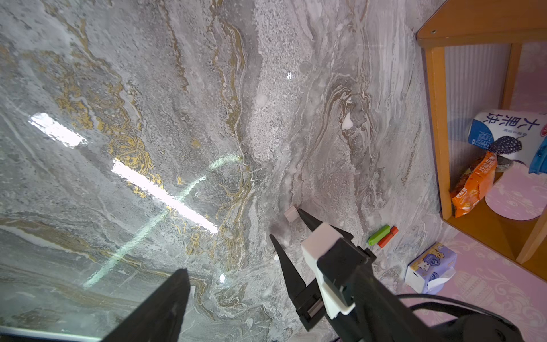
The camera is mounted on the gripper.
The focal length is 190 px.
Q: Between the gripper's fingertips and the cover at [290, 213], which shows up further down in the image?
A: The gripper's fingertips
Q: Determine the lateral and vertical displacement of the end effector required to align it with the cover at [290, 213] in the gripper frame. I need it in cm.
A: 2.8 cm to the right, 9.1 cm down
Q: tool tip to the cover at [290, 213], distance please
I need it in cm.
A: About 18.2 cm
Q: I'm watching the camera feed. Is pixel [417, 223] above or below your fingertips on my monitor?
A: Above
